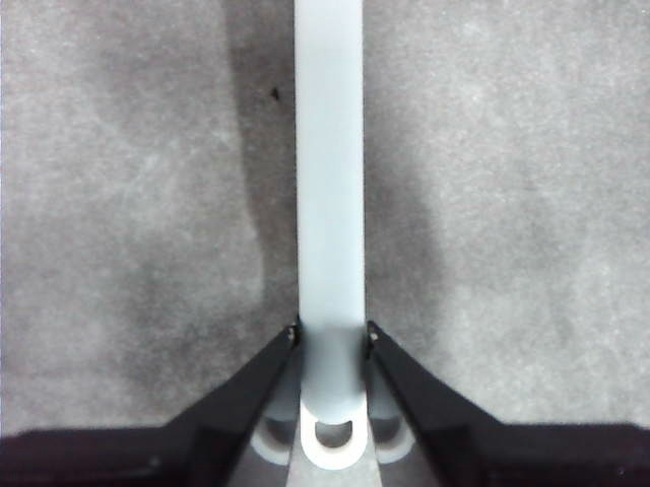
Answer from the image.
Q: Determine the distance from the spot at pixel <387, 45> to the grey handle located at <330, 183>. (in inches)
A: Roughly 2.4 inches.
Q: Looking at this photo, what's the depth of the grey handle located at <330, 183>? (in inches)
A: Roughly 4.6 inches.
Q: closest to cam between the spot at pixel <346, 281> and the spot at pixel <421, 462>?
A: The spot at pixel <421, 462>.
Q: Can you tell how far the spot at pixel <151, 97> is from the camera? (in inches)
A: Roughly 5.4 inches.
